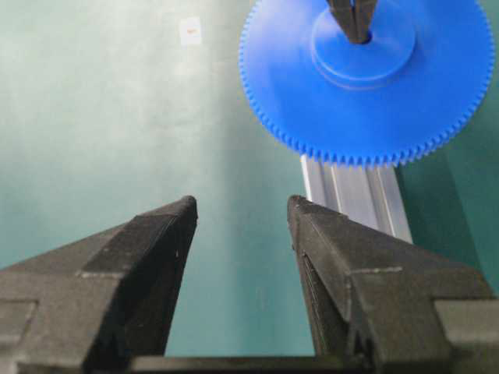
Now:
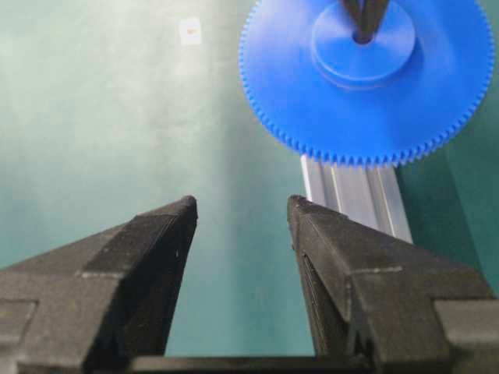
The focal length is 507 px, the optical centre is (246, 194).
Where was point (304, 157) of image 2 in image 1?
[304, 156]
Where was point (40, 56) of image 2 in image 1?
[39, 56]
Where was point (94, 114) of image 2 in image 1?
[94, 114]
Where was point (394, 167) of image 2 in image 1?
[394, 167]
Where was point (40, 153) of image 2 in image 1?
[39, 153]
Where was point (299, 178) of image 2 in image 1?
[299, 178]
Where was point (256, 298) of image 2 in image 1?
[256, 298]
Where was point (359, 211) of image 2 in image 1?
[359, 211]
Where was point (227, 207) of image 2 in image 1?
[227, 207]
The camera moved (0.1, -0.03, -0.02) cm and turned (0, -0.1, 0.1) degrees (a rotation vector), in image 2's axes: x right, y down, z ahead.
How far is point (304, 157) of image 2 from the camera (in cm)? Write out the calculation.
Match in image 1: (304, 156)
Lens distortion: small
Corrected for the turn = (304, 156) rotated by (0, 0.1, -0.1) degrees = (305, 156)
Disparity in x = 305 − 304 = 1 px, too small to triangulate
Depth ≈ 36.4 cm
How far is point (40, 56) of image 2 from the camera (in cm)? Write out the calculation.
Match in image 1: (39, 56)
Lens distortion: small
Corrected for the turn = (39, 56) rotated by (0, 0.1, -0.1) degrees = (40, 56)
Disparity in x = 40 − 40 = 0 px, too small to triangulate
Depth ≈ 46.7 cm
